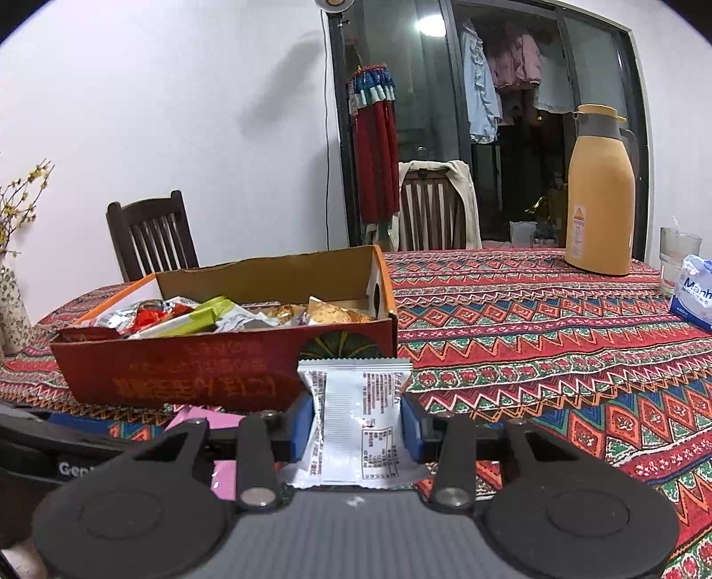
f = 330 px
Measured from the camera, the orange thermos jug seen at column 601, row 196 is 0.42 metres away.
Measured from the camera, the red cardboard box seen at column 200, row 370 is 0.22 metres away.
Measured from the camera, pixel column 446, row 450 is 0.08 metres away.
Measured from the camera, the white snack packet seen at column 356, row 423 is 0.14 metres away.
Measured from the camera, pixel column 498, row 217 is 3.22 metres away.
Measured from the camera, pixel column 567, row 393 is 0.21 metres away.
